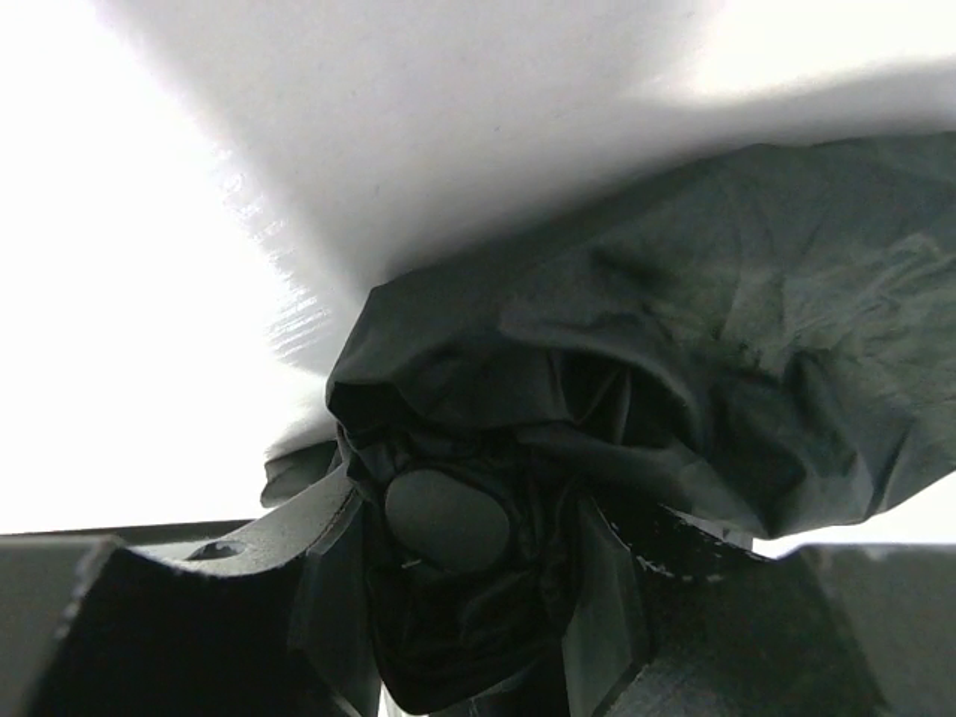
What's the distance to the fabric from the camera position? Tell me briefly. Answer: Depth: 9.9 centimeters.
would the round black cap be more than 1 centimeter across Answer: yep
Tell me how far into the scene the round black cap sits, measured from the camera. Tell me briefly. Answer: It's roughly 9.7 centimeters from the lens.
